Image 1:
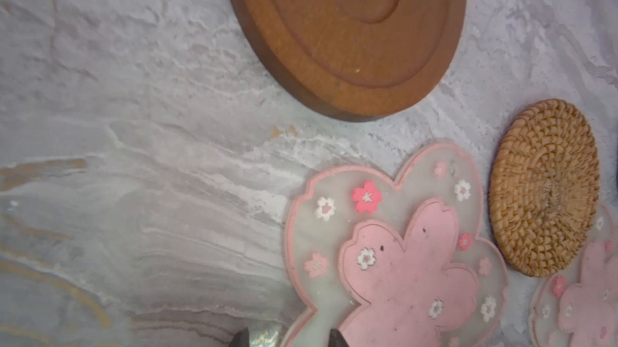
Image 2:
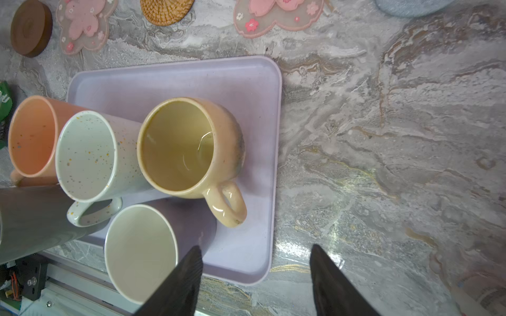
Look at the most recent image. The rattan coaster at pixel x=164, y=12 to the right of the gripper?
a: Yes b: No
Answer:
b
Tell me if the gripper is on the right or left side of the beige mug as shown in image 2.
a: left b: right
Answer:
b
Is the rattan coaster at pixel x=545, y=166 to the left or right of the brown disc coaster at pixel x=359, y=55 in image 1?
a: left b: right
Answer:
b
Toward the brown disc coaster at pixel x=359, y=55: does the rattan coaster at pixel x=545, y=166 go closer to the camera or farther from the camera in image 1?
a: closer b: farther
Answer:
a
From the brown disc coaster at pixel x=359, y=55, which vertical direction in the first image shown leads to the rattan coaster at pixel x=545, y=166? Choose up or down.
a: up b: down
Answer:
b
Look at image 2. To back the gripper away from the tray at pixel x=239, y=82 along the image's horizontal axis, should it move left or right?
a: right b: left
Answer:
a
